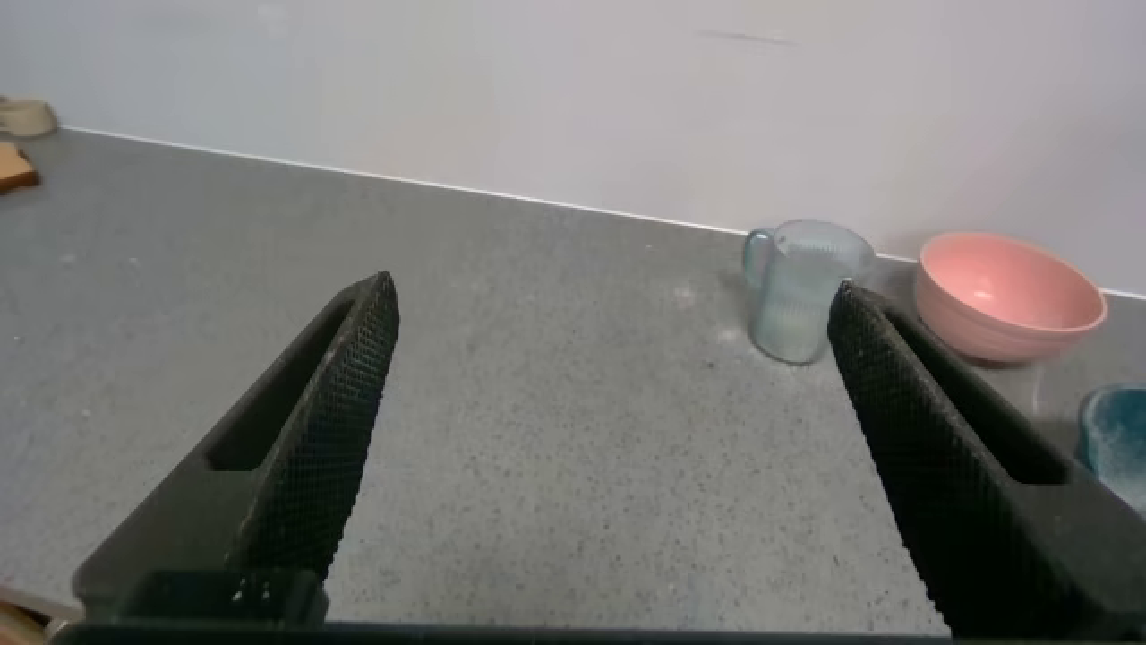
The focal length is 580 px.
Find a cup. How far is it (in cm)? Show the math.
Position in the image: (806, 253)
Endpoints: (757, 344), (823, 223)
Apparent span = sqrt((823 - 757)**2 + (344 - 223)**2) = 138 px
True span ~ 12.3 cm
Depth = focal length * true span / apparent span = 580 * 12.3 / 138 = 51.7 cm
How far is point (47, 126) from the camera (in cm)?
86.9
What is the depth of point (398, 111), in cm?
72.5
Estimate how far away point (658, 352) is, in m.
0.539
